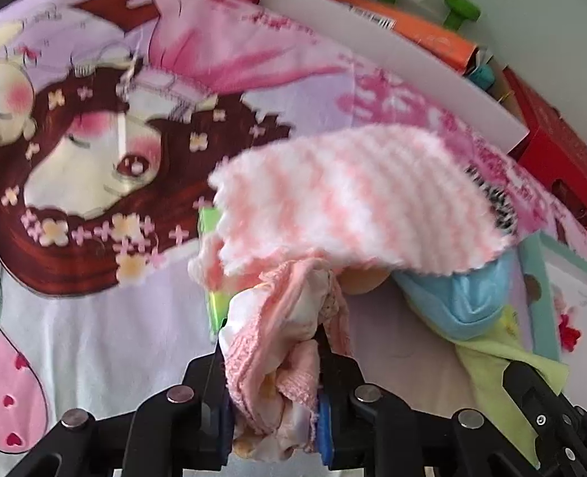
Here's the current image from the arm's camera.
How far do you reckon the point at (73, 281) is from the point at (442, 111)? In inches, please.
about 16.0 inches
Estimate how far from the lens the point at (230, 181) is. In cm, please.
about 12.8 centimeters
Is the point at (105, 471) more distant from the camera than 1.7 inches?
yes
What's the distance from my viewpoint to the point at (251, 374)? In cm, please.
about 8.4 centimeters
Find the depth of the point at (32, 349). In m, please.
about 0.119 meters
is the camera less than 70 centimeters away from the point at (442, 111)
yes
